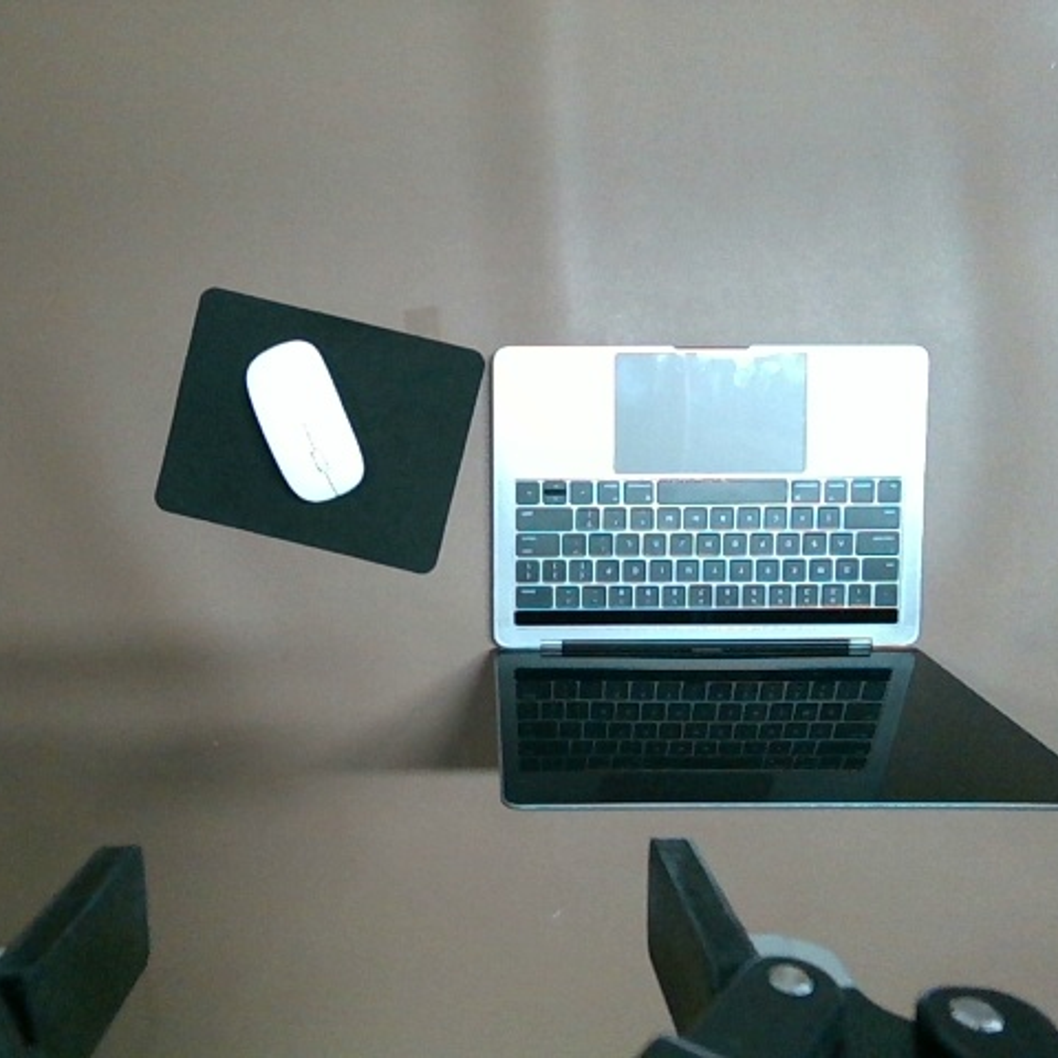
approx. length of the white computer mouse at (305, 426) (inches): 4.4
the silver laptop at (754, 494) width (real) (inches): 8.1
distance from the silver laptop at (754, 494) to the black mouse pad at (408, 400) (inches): 9.9
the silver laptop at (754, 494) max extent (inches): 11.9
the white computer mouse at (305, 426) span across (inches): 2.3
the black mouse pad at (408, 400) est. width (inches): 8.2
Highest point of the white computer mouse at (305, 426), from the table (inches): 0.9
